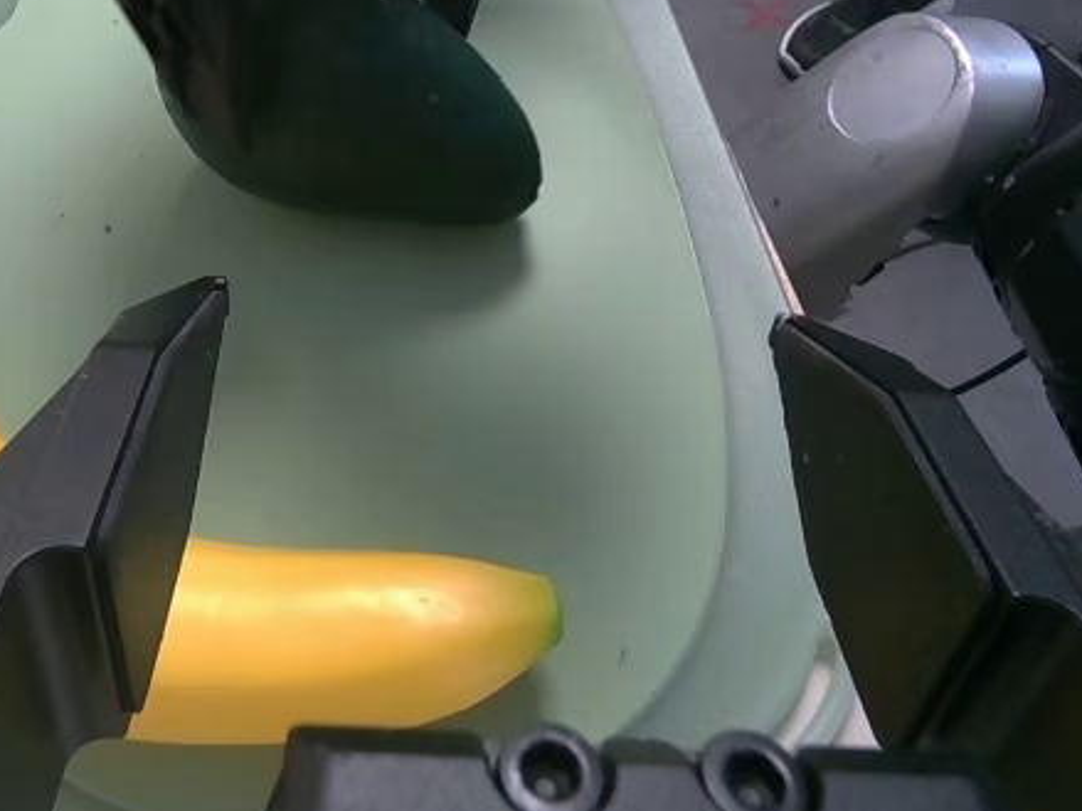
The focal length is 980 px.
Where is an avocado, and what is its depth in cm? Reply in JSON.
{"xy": [378, 117], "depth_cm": 21.2}
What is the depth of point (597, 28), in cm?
28.7
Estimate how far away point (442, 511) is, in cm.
21.0
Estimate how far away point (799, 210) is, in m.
0.508
